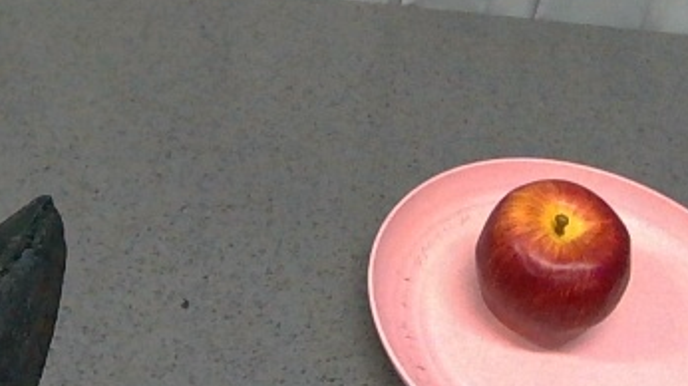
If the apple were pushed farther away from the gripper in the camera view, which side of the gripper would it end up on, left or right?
right

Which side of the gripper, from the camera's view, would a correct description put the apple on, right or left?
right

